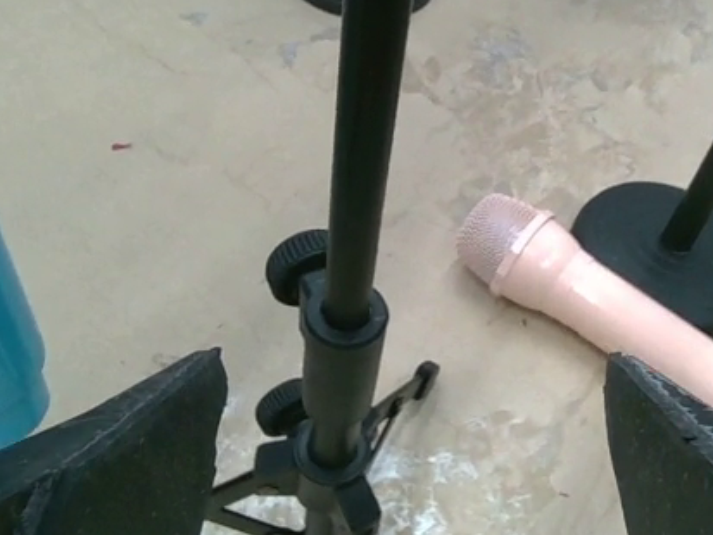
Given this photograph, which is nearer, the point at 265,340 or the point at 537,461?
the point at 537,461

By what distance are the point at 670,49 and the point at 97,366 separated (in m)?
0.460

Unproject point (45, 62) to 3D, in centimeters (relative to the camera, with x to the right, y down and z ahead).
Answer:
(-18.7, -12.5, 47.7)

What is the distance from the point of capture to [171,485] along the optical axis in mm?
127

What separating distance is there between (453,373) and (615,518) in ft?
0.317

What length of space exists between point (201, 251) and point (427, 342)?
0.124 meters

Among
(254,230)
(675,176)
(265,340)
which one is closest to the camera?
(265,340)

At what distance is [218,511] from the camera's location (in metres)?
0.257

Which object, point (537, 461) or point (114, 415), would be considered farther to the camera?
point (537, 461)

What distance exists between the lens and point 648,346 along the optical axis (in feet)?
1.090

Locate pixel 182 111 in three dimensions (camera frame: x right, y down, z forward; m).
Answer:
(-0.102, -0.093, 0.457)

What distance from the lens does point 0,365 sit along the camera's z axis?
0.171m

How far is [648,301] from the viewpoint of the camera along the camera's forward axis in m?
0.341

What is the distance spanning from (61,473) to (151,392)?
3.2 cm

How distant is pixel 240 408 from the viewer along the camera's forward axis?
33.5cm

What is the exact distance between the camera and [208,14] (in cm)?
52.2

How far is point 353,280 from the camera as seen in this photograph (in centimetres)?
15.2

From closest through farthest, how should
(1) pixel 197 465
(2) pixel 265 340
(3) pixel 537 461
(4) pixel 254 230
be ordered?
1. (1) pixel 197 465
2. (3) pixel 537 461
3. (2) pixel 265 340
4. (4) pixel 254 230

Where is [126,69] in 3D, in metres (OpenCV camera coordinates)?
(-0.140, -0.123, 0.478)

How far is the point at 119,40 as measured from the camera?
496 mm

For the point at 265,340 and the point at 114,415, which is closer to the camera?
the point at 114,415

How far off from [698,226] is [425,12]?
0.276m

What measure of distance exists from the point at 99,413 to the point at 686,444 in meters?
0.086
